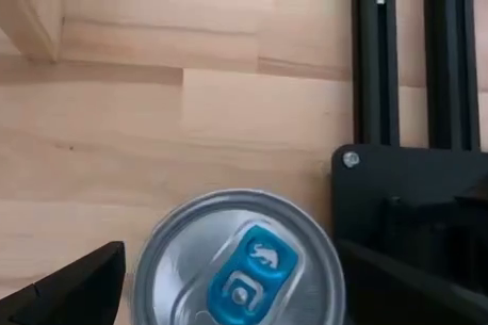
the black plate near (416, 213) distance from fingertips: 4.5 inches
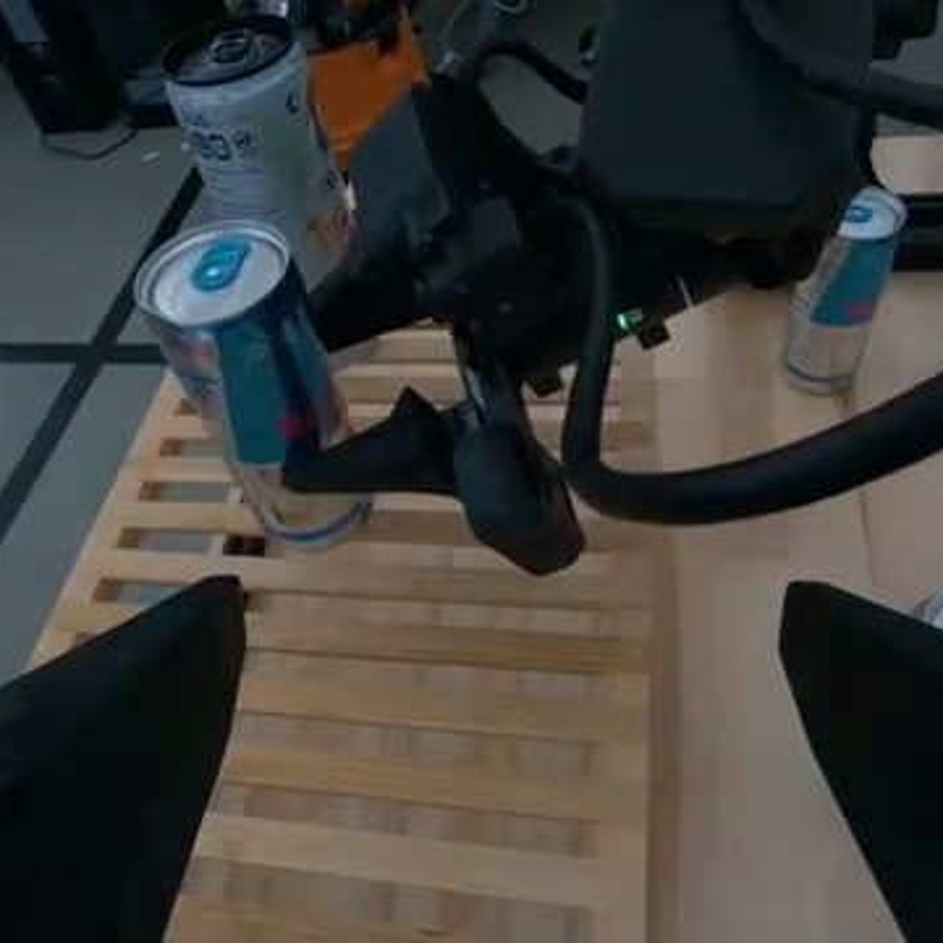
the white can near (258, 119) distance from fingertips: 11.0 inches
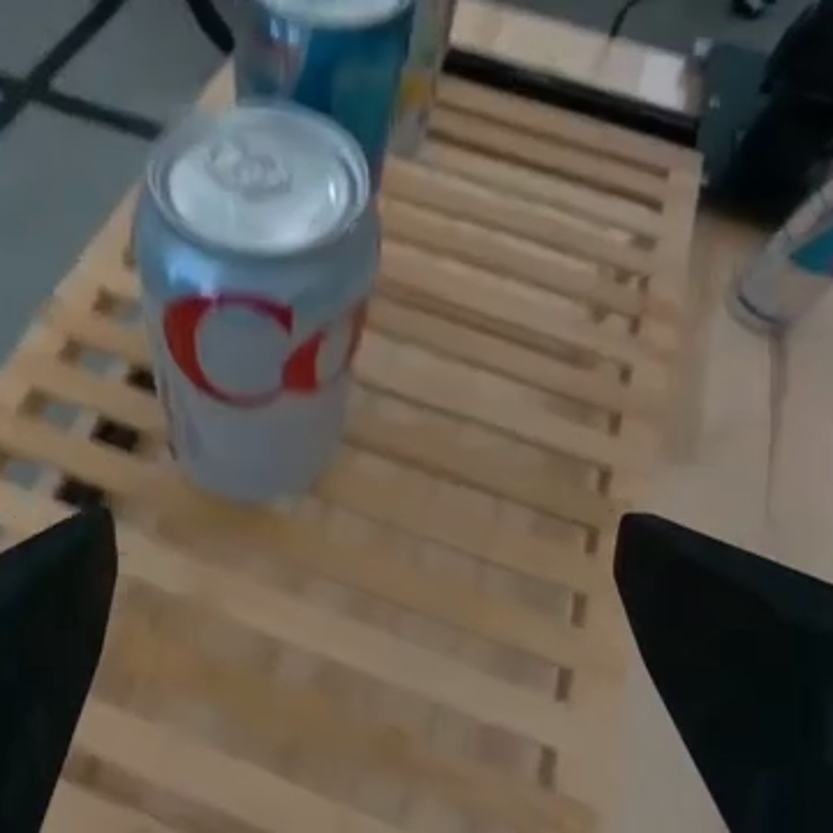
the can distance from fingertips: 3.4 inches
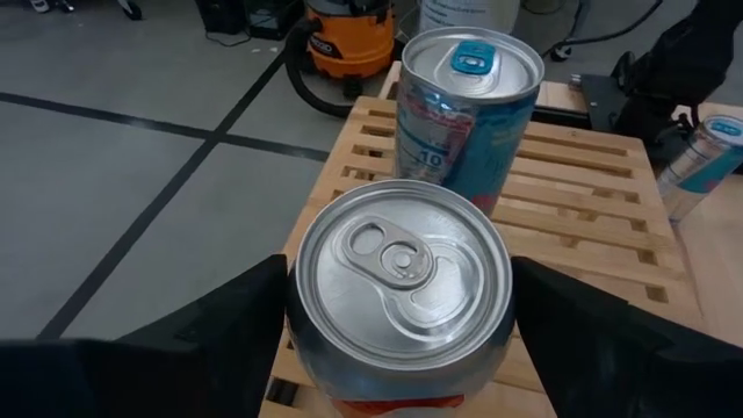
the can distance from fingertips: 0.6 inches
